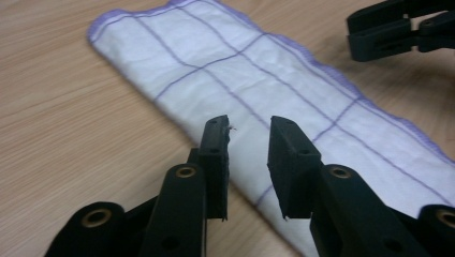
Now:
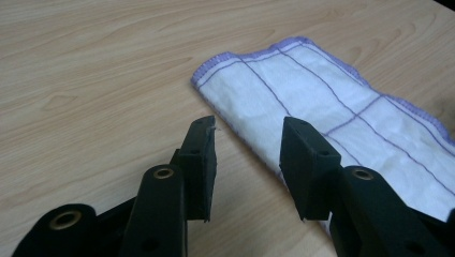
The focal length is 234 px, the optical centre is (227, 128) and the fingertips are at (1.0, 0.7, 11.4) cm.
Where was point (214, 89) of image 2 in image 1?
[105, 42]
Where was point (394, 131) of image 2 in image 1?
[270, 61]
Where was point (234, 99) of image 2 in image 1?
[120, 47]
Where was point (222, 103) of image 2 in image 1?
[111, 52]
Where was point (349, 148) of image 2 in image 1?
[219, 75]
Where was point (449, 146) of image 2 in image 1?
[314, 68]
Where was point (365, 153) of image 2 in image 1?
[232, 78]
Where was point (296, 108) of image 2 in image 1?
[183, 52]
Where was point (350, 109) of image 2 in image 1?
[234, 48]
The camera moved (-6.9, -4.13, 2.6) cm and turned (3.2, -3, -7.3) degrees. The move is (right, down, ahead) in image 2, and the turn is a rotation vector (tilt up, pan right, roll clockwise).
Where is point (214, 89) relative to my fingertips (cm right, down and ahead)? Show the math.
In image 1: (105, 42)
Lens distortion: small
Without the rotation = (105, 42) rotated by (-3.2, 3, 7.3) degrees = (133, 45)
Disparity in x = 133 − 214 = -81 px
Pixels from centre = 133 − 227 = -94 px
Depth = (focal length × move right − pixels from centre × move ahead) ÷ disparity = (234 × (-6.9) − (-94) × 2.6) ÷ (-81) = (-1614.6 − (-244.4)) ÷ (-81) = -1370.2 ÷ (-81) = 16.9 cm
Right of the camera = (x − centre x) × depth ÷ focal length = (214 − 227) × 16.9 ÷ 234 = -0.9 cm
Down from the camera = (y − centre y) × depth ÷ focal length = (89 − 128) × 16.9 ÷ 234 = -2.8 cm
Offset = (right, down, depth) − fingertips = (-0.9, -2.8, 16.9) − (1.0, 0.7, 11.4) = (-1.9, -3.5, 5.5) cm
Is that point where the fingertips would close? no
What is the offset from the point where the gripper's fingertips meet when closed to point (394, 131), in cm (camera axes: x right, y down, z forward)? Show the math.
In image 1: (270, 61)
Lens distortion: small
Without the rotation = (270, 61) rotated by (-3.2, 3, 7.3) degrees = (289, 81)
Disparity in x = 289 − 394 = -105 px
Pixels from centre = 289 − 227 = 62 px
Depth = (focal length × move right − pixels from centre × move ahead) ÷ disparity = (234 × (-6.9) − 62 × 2.6) ÷ (-105) = (-1614.6 − 161.2) ÷ (-105) = -1775.8 ÷ (-105) = 16.9 cm
Right of the camera = (x − centre x) × depth ÷ focal length = (394 − 227) × 16.9 ÷ 234 = 12.1 cm
Down from the camera = (y − centre y) × depth ÷ focal length = (131 − 128) × 16.9 ÷ 234 = 0.2 cm
Offset = (right, down, depth) − fingertips = (12.1, 0.2, 16.9) − (1.0, 0.7, 11.4) = (11.1, -0.5, 5.5) cm
Is that point where the fingertips would close? no
